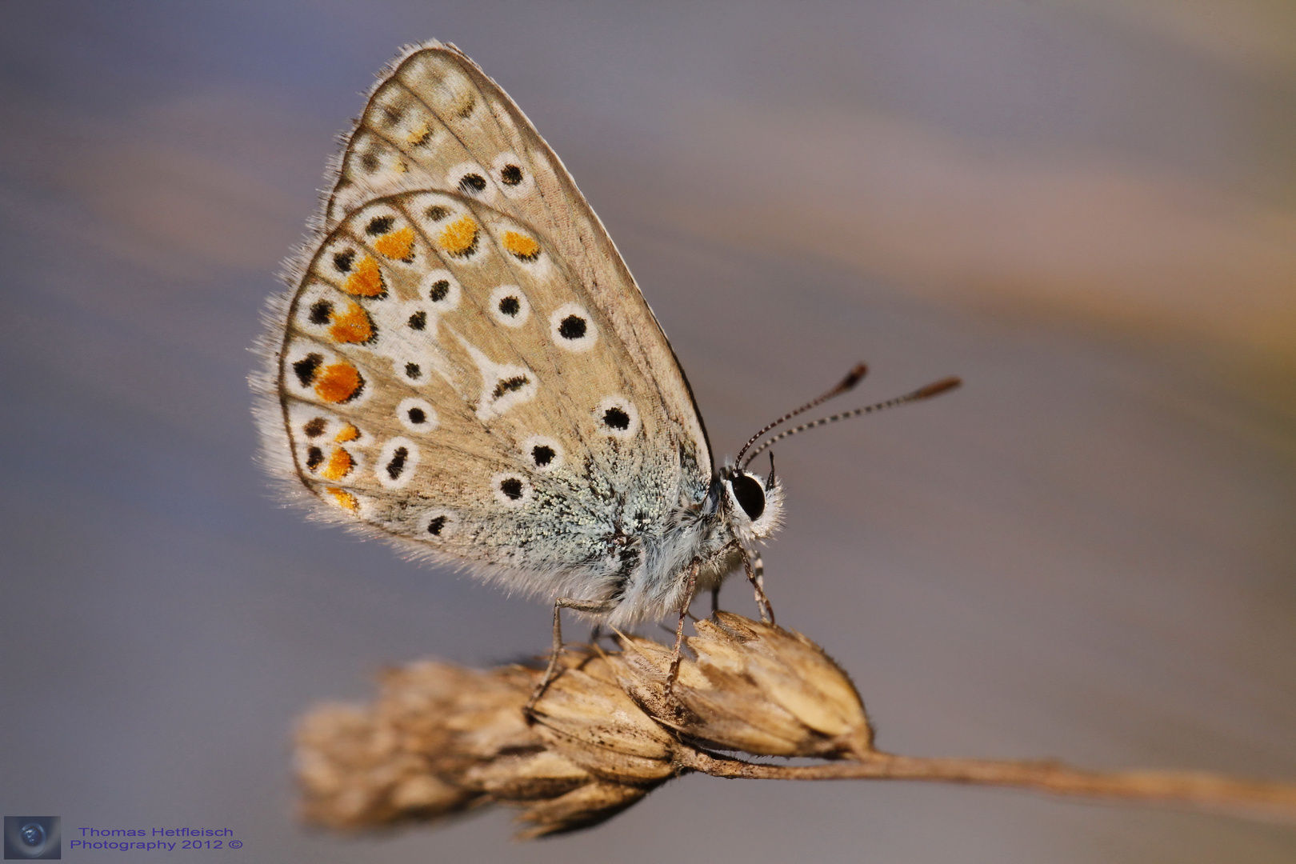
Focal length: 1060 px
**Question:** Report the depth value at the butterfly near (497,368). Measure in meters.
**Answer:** Roughly 0.032 metres.

